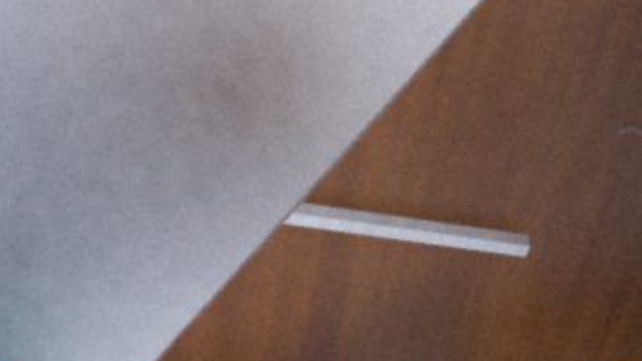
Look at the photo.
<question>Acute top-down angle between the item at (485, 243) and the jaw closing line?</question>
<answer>about 13°</answer>
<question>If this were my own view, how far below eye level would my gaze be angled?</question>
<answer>about 60°</answer>
